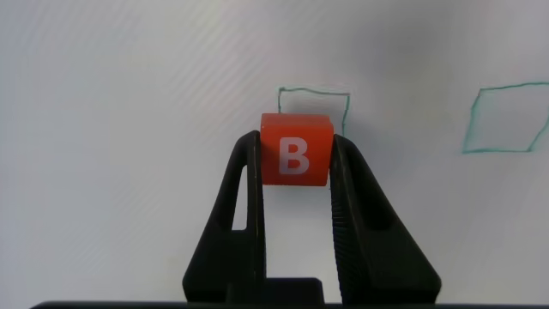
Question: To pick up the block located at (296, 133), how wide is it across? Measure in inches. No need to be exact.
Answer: 1 inch

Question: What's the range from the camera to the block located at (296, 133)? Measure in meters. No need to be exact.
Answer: 0.11 meters

